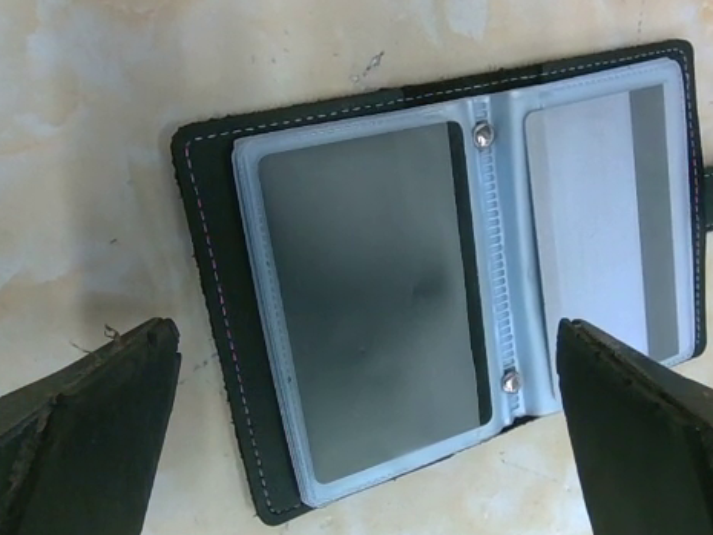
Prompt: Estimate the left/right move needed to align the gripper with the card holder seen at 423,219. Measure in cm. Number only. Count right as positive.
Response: 1.5

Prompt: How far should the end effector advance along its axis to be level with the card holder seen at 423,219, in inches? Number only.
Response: 1.3

